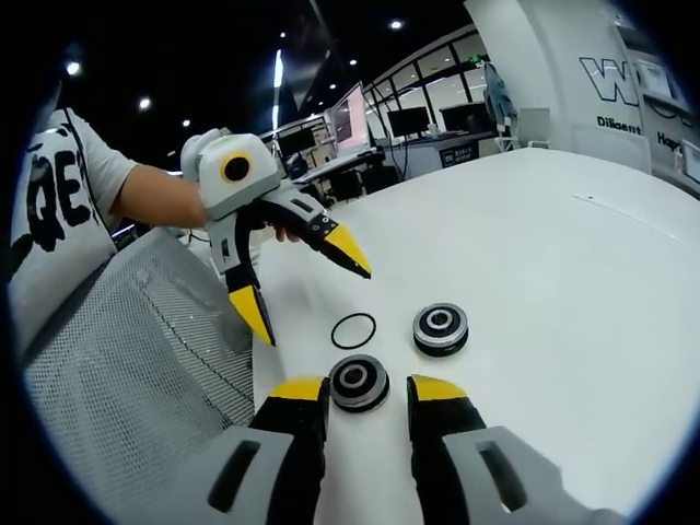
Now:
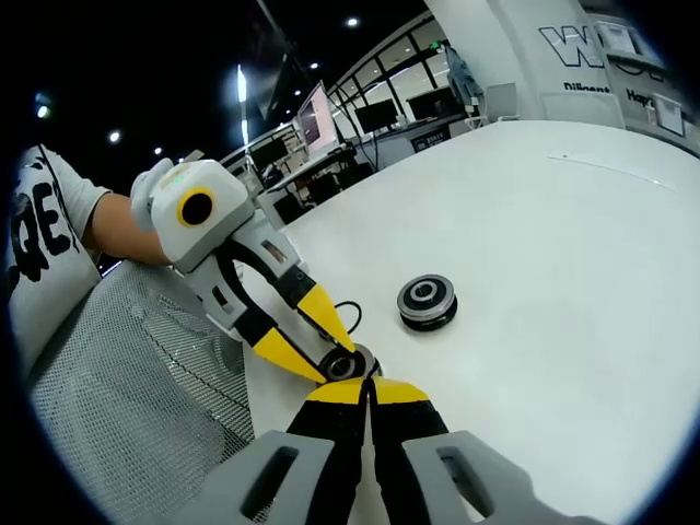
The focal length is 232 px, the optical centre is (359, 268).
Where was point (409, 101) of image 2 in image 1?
[442, 111]
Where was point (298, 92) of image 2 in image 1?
[333, 86]
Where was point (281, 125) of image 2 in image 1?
[312, 115]
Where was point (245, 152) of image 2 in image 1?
[272, 137]
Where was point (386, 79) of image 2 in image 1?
[422, 85]
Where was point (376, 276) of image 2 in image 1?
[394, 292]
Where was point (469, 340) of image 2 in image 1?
[474, 371]
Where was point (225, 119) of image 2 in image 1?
[257, 102]
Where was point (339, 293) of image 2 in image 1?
[356, 303]
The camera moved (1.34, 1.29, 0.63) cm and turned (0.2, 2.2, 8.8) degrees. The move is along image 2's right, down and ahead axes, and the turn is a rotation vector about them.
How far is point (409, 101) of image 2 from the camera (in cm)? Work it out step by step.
Match in image 1: (442, 111)
Lens distortion: too large to triangulate
Depth ≈ 279.6 cm
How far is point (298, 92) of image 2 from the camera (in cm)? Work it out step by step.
Match in image 1: (333, 86)
Lens distortion: too large to triangulate
Depth ≈ 341.4 cm
